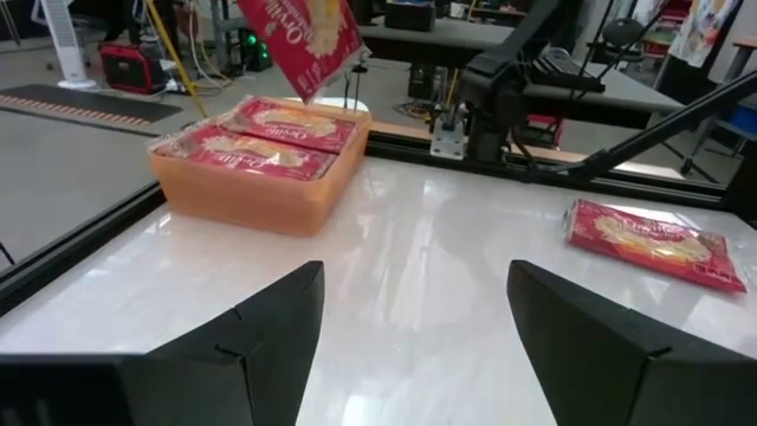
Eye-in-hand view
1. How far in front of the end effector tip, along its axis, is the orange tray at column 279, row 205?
10.2 inches
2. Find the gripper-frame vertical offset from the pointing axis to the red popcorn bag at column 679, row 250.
down 4.7 inches
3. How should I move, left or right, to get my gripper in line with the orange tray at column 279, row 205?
left
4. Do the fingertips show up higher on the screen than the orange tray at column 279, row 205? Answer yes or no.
no
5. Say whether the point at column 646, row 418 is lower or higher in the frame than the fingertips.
lower
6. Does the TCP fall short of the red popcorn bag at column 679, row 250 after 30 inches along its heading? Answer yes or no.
no
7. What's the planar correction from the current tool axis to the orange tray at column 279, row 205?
left 4.3 inches, then down 2.4 inches
